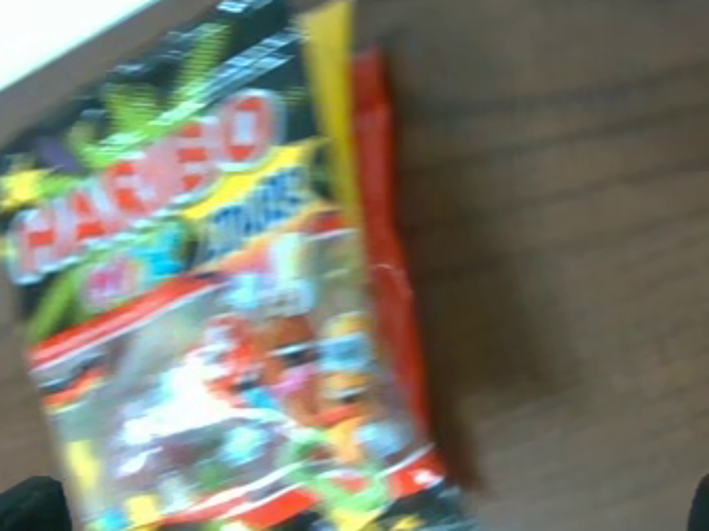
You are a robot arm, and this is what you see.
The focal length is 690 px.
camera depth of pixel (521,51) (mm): 222
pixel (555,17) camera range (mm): 219
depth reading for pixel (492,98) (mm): 224
